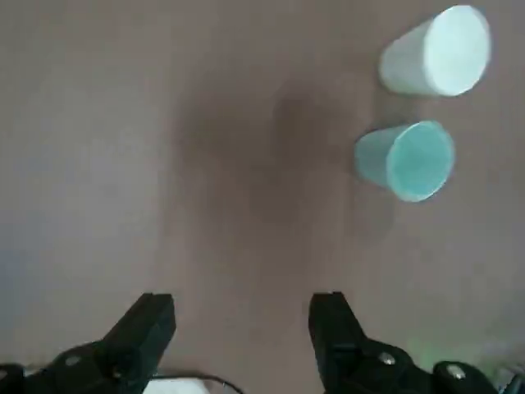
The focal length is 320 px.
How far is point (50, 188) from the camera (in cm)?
29.4
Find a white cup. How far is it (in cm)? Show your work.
Pixel: (440, 59)
Edge pixels: (419, 25), (460, 94)
Span in pixels = √((460 − 419)² + (94 − 25)²) = 80 px
Real span ≈ 7.6 cm
Depth = focal length × real span ÷ span in pixels = 320 × 7.6 ÷ 80 = 30.4 cm
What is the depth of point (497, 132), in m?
0.440
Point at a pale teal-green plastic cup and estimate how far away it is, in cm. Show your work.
Pixel: (407, 159)
Edge pixels: (359, 173), (454, 155)
Span in pixels = √((454 − 359)² + (173 − 155)²) = 97 px
Real span ≈ 9.9 cm
Depth = focal length × real span ÷ span in pixels = 320 × 9.9 ÷ 97 = 32.7 cm
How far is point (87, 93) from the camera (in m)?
0.287
